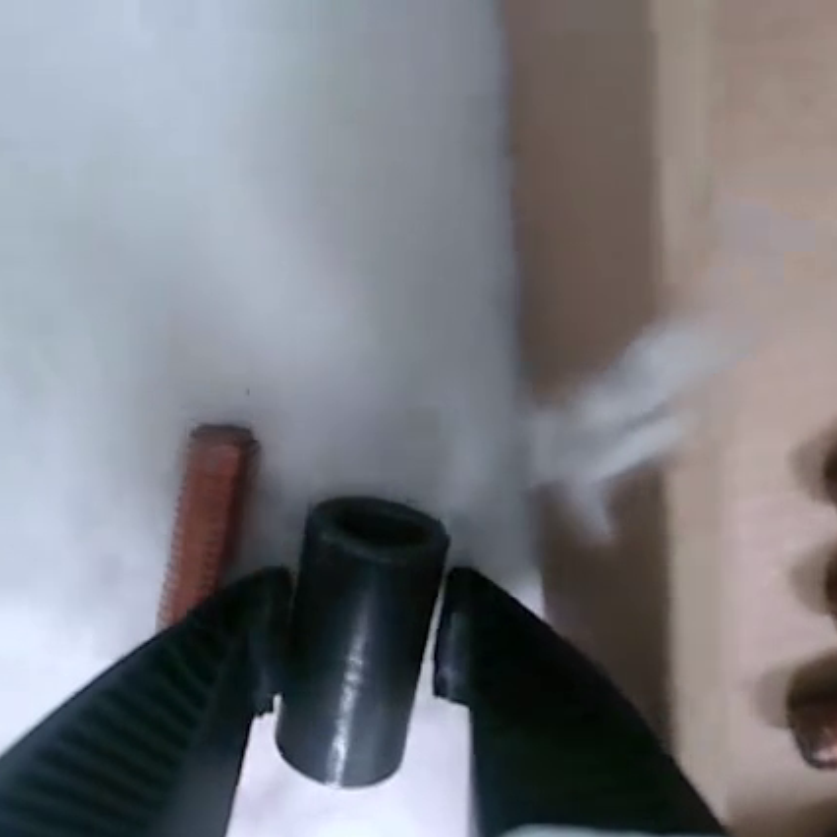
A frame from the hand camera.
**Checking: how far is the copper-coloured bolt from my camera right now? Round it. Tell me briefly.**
Its depth is about 5 in.

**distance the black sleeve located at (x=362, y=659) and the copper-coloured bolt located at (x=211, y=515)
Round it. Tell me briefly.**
Close to 1 in.

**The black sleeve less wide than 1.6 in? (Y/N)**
Y

